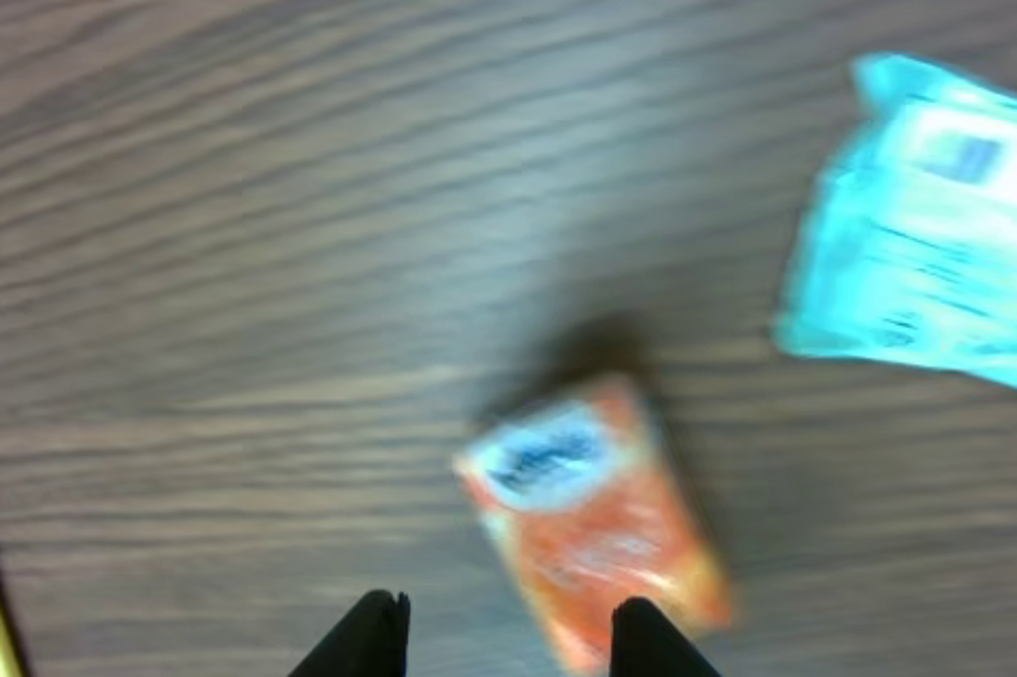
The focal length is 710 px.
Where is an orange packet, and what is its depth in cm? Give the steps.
Location: (592, 529)
Opposite edges: (509, 569), (679, 493)
Size in pixels = sqrt((679 - 509)**2 + (569 - 493)**2) = 186 px
Real size ~ 5.1 cm
Distance from the camera = focal length * real size / size in pixels = 710 * 5.1 / 186 = 19.5 cm
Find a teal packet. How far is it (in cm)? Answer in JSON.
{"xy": [1009, 256], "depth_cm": 17.2}
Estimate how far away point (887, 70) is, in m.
0.183
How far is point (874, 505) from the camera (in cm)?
20.9
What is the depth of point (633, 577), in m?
0.194
